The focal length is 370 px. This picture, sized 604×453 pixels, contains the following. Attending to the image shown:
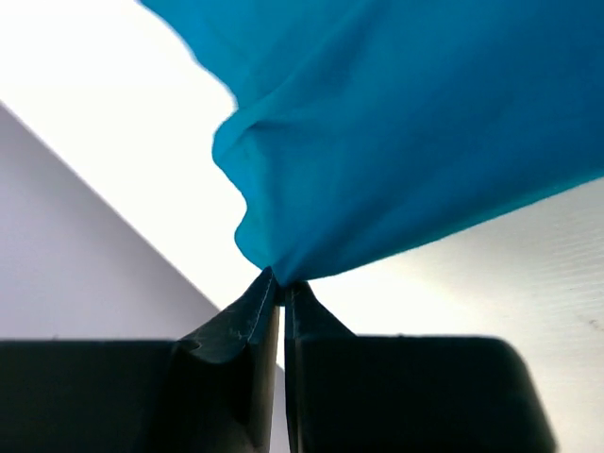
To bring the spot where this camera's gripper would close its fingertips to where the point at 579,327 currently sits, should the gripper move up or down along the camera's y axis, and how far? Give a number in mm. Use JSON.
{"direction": "down", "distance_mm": 25}

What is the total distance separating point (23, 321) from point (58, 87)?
0.203 meters

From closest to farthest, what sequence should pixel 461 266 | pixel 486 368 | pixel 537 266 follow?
pixel 486 368 → pixel 537 266 → pixel 461 266

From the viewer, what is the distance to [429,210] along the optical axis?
6.44 inches

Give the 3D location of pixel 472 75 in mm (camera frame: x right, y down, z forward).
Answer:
(61, -55, 128)

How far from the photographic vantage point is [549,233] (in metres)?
0.141

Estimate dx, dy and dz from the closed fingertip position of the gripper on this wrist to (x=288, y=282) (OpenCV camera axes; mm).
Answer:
(2, 0, -27)

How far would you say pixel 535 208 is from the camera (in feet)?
0.451

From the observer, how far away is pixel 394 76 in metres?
0.141

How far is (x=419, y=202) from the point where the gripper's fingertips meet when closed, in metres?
0.068

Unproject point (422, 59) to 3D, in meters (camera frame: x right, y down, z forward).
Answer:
(0.045, -0.062, 0.131)

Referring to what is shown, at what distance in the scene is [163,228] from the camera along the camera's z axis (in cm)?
31.1

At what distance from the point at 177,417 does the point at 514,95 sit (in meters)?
0.142

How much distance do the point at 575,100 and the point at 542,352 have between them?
0.406 ft

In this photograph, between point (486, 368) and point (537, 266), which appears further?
point (537, 266)

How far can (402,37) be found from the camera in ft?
0.424

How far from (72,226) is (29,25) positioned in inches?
7.50

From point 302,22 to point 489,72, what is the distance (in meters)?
0.072

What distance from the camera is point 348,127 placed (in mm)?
164

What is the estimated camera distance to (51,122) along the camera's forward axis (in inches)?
11.58

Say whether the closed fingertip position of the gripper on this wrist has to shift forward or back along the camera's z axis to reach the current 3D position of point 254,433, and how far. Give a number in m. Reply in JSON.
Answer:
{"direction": "back", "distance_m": 0.082}

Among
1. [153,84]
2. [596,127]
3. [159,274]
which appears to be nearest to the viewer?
[596,127]

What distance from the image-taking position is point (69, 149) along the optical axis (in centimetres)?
31.1

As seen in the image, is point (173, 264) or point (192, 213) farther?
point (173, 264)

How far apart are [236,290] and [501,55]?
25.2cm

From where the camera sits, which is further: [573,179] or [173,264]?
[173,264]

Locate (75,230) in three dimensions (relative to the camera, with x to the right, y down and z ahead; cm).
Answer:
(-22.1, -0.2, 36.3)
